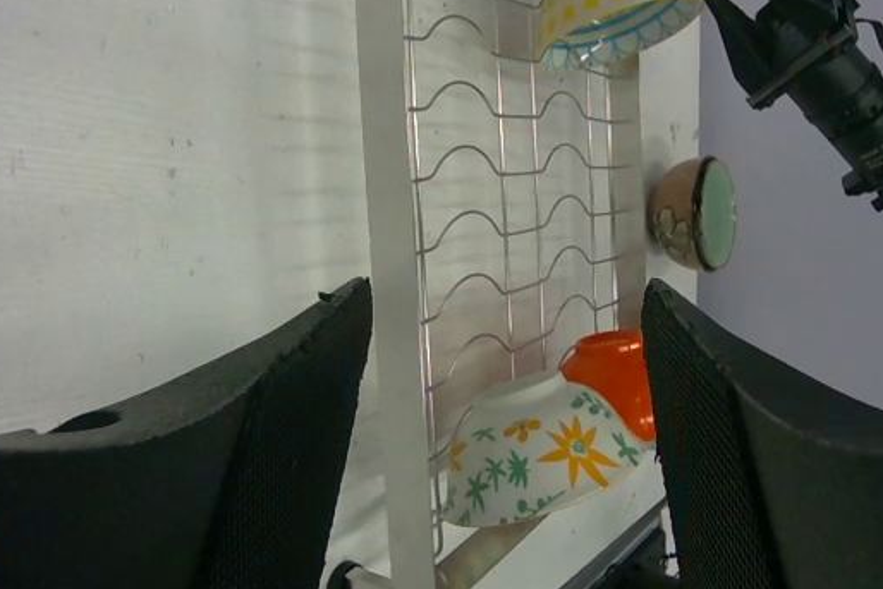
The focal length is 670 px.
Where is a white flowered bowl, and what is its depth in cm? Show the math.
Pixel: (538, 443)
Endpoints: (449, 475), (618, 415)
Apparent size = √((618 − 449)² + (475 − 415)²) = 179 px
Physical size ≈ 9.6 cm
Distance = focal length × physical size / apparent size = 670 × 9.6 / 179 = 35.9 cm
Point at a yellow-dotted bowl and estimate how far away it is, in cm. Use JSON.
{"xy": [615, 2], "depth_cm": 43.2}
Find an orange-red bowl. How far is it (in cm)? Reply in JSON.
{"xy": [607, 361], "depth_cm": 47.2}
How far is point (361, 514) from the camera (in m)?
0.384
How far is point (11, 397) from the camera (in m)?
0.239
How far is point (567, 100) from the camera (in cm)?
58.9
